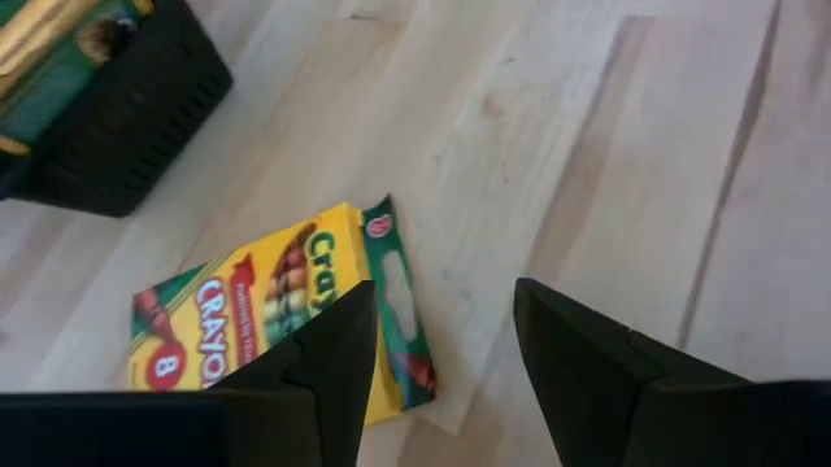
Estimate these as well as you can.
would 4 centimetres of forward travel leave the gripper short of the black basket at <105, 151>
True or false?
True.
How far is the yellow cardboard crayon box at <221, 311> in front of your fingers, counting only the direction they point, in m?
0.034 metres.
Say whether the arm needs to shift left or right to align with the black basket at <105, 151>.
Left.
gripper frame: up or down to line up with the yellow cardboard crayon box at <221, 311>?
Down.
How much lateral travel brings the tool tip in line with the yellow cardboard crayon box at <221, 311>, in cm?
7.9 centimetres to the left.
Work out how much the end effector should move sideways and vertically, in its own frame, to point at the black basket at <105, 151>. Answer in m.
0.138 metres to the left; 0.027 metres up.
